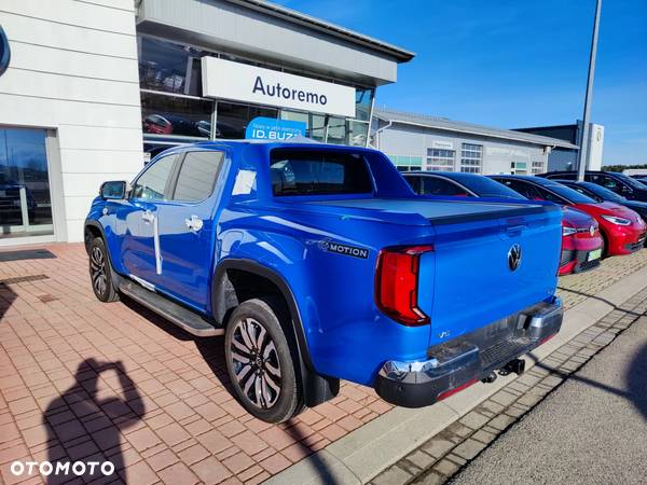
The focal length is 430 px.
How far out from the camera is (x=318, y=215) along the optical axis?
8.00ft

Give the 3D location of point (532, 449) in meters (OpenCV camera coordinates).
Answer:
(1.33, 1.33, 2.77)

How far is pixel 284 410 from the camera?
276cm

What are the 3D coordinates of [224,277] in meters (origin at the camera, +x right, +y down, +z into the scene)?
(-0.72, 0.25, 3.15)

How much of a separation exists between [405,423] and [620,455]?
132 cm

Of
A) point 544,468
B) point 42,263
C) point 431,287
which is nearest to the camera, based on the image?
point 431,287

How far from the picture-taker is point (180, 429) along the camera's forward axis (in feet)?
9.55

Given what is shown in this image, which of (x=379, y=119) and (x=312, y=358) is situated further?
(x=379, y=119)

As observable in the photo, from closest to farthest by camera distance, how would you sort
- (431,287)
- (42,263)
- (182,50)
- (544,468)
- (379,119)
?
(431,287), (544,468), (42,263), (182,50), (379,119)

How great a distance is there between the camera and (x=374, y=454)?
8.75ft

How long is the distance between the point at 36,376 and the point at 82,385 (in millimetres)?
498

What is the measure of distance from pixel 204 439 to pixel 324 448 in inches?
30.7

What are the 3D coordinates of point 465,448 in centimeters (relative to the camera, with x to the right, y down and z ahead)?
(91, 133, 279)

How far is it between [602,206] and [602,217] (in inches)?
15.3

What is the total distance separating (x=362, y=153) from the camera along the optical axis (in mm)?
4113

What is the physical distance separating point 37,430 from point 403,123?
938 inches

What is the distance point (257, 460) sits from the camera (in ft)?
8.53

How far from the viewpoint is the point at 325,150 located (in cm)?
376

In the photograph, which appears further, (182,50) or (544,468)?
(182,50)

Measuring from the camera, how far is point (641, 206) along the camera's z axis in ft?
32.0

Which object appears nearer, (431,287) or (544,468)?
(431,287)

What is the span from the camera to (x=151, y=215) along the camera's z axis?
161 inches

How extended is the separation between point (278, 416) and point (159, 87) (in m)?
11.9
